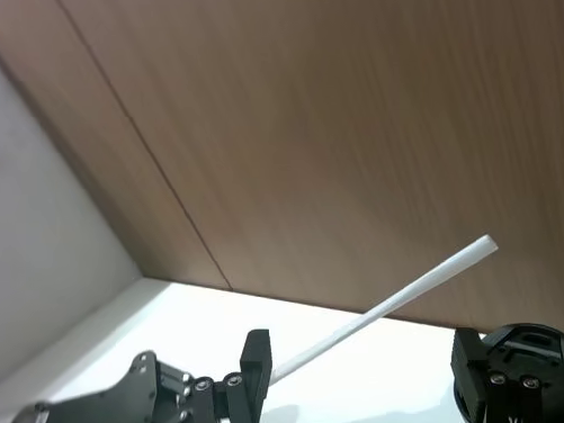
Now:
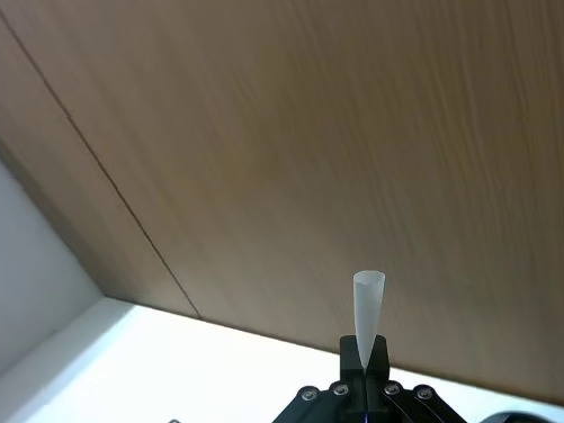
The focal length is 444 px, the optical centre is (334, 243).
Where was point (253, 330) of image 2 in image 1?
[281, 298]
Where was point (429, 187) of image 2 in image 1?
[441, 125]
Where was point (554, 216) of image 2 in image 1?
[558, 142]
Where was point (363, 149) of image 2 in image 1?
[380, 93]
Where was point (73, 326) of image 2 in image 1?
[114, 303]
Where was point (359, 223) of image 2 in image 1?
[378, 171]
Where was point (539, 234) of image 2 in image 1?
[545, 162]
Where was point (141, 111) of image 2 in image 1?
[181, 80]
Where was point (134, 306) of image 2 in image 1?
[170, 283]
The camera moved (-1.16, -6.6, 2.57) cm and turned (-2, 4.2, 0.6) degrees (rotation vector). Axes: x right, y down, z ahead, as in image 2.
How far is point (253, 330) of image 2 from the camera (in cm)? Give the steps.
Same point in image 1: (281, 298)
Lens distortion: small
Corrected for the turn = (281, 298) rotated by (2, -4.2, -0.6) degrees = (248, 284)
Disparity in y = 284 − 330 = -46 px
Pixels from centre = 284 − 243 = 41 px
Depth = (focal length × move down − pixels from centre × move ahead) / disparity = (444 × (-6.6) − 41 × 2.57) / (-46) = (-2930.4 − 105.37) / (-46) = -3035.77 / (-46) = 66.0 cm
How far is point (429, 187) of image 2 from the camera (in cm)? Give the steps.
Same point in image 1: (441, 125)
Lens distortion: small
Corrected for the turn = (441, 125) rotated by (2, -4.2, -0.6) degrees = (407, 109)
Disparity in y = 109 − 187 = -78 px
Pixels from centre = 109 − 243 = -134 px
Depth = (focal length × move down − pixels from centre × move ahead) / disparity = (444 × (-6.6) − (-134) × 2.57) / (-78) = (-2930.4 − (-344.38)) / (-78) = -2586.02 / (-78) = 33.2 cm
